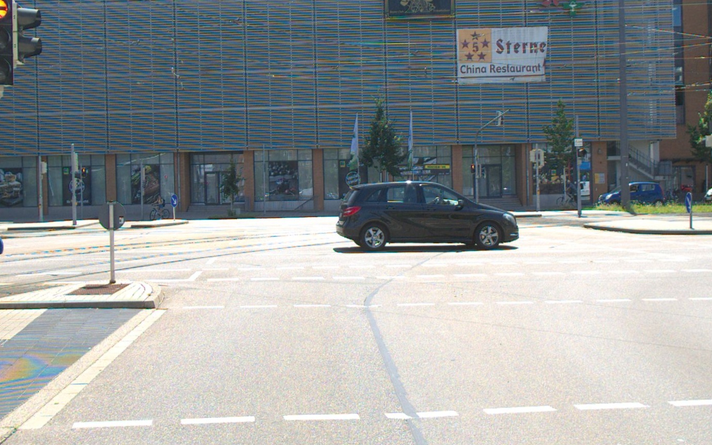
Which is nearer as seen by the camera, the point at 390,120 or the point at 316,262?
the point at 316,262

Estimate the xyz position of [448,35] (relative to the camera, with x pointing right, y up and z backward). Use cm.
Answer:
(704, 1364, -6335)

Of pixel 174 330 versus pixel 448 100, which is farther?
pixel 448 100

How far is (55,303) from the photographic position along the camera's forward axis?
1030 centimetres

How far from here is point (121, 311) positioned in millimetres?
10256

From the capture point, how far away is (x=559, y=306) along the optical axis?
35.8 ft

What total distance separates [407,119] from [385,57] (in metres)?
4.82

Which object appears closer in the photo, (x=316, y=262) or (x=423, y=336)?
(x=423, y=336)

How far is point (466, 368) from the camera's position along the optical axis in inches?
284

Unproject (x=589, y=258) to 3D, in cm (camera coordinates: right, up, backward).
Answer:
(471, -69, -1702)

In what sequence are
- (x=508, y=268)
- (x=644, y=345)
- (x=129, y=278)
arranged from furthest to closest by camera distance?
1. (x=508, y=268)
2. (x=129, y=278)
3. (x=644, y=345)

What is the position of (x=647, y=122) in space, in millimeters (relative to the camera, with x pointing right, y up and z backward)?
(22179, 7269, -63895)

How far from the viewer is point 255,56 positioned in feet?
207

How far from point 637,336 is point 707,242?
13.0m

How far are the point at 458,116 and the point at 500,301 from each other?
53.3 metres

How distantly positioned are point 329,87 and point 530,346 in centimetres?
5632

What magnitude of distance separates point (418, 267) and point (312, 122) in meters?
48.6

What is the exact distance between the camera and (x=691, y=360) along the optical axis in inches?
300

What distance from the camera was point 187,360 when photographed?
739 centimetres

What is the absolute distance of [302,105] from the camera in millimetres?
63288

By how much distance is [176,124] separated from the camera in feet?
207

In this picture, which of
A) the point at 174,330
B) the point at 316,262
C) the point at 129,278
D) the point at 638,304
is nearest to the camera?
the point at 174,330

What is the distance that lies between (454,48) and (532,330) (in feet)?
185
